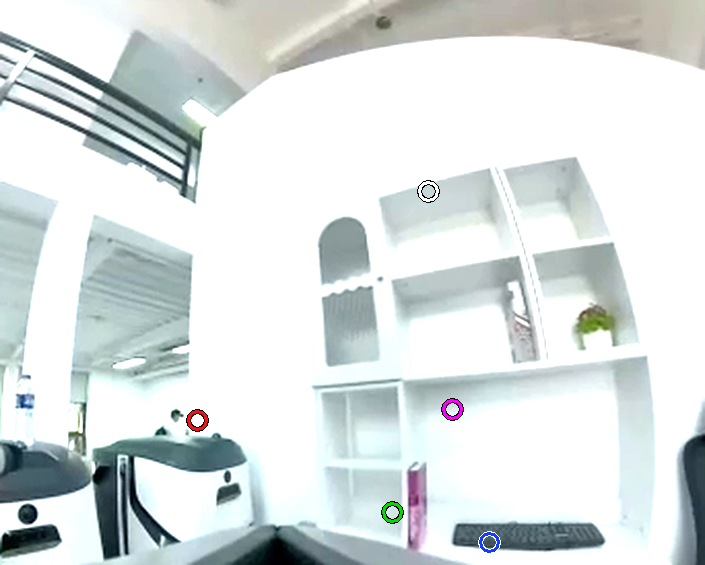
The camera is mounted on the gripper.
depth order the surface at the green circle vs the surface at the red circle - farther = the surface at the red circle
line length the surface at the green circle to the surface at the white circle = 1240 mm
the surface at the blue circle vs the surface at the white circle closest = the surface at the blue circle
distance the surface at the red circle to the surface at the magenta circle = 1534 mm
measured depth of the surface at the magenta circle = 1129 mm
